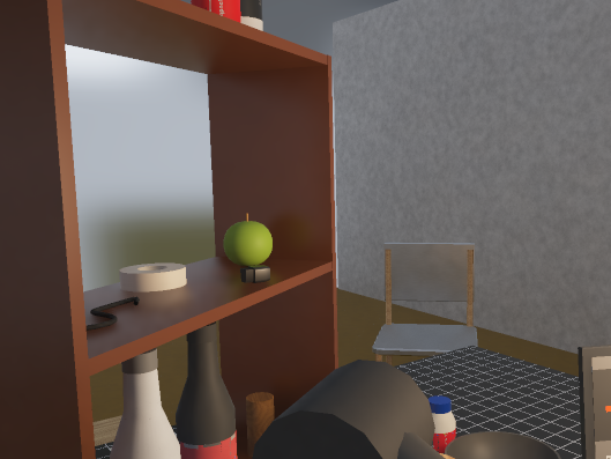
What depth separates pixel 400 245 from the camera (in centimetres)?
295.5

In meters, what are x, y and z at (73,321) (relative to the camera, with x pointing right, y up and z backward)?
(-0.152, -0.061, -0.430)

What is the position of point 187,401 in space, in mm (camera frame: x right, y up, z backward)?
(-117, -172, -644)

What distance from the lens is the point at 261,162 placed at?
0.861 m

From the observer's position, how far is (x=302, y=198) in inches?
33.12

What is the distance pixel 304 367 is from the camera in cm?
86.7

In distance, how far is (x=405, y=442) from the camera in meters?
0.339

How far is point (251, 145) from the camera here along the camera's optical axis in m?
0.864

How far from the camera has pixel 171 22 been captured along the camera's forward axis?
55.7 cm

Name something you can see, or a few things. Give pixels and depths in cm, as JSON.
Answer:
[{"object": "bottle", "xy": [207, 449], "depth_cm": 63.8}, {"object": "cylinder", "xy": [258, 416], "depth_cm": 84.2}]

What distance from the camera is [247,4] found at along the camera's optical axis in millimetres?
768

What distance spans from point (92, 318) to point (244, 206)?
1.149 feet
